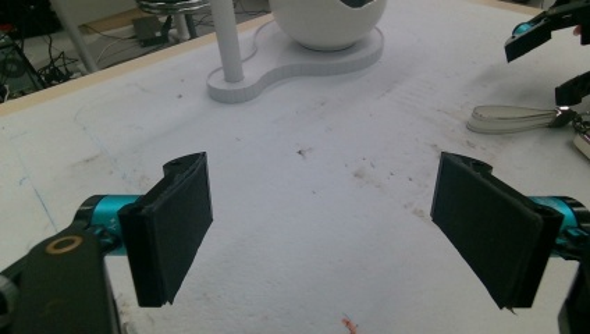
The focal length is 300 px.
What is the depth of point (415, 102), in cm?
30.8
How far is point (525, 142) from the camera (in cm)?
26.2
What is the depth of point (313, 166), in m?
0.243
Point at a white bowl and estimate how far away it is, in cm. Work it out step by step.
Location: (326, 24)
Opposite edges: (278, 25), (375, 25)
Size in the image = 375 - 278 = 97 px
Actual size ~ 10.8 cm
Depth = focal length * actual size / size in the image = 300 * 10.8 / 97 = 33.4 cm
